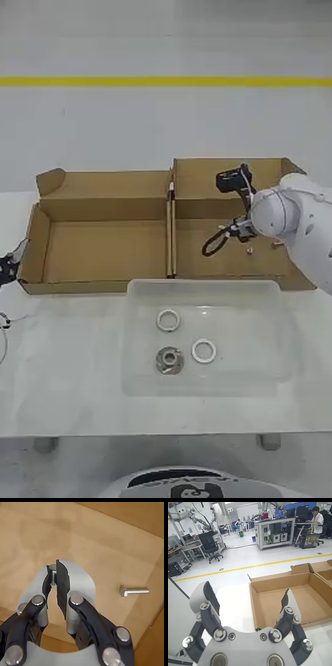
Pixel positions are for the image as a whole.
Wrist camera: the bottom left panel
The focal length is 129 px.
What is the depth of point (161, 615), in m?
0.18
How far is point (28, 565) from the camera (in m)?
0.18
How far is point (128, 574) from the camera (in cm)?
17.9
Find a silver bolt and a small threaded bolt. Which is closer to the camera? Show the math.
Silver bolt: at (134, 591), depth ≈ 17.5 cm
Small threaded bolt: at (52, 575), depth ≈ 12.4 cm
Depths: 12.4 < 17.5
Closer: small threaded bolt
